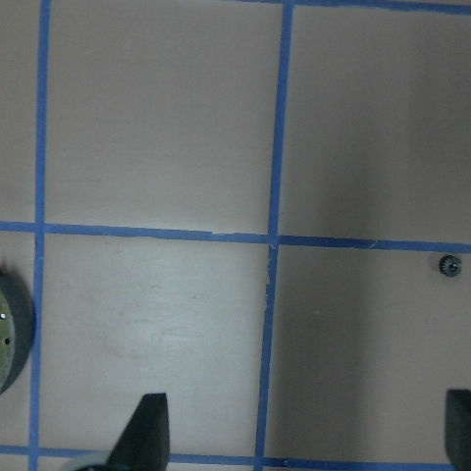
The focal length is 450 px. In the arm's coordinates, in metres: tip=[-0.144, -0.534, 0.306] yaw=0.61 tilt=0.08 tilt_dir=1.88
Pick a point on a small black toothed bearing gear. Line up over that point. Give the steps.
Small black toothed bearing gear: at (449, 265)
Spot straight below the gripper: (276, 280)
Gap right in the picture ≈ 0.179 m
Gap up in the picture ≈ 0.013 m
Picture right, in the arm's axes = (cos(yaw), sin(yaw)) = (cos(0.61), sin(0.61)) = (0.820, 0.573)
Picture up, in the arm's axes = (-sin(yaw), cos(yaw)) = (-0.573, 0.820)
Move = gap right × picture right + gap up × picture up = 0.179 × (0.820, 0.573) + 0.013 × (-0.573, 0.820) = (0.139, 0.113) m
Target = tip + move = (-0.144, -0.534) + (0.139, 0.113) = (-0.005, -0.421) m
Distance to move = √(0.139² + 0.113²) = 0.179 m
Lined up before moving (within 0.02 m)? 0.179 ≥ 0.02, so no
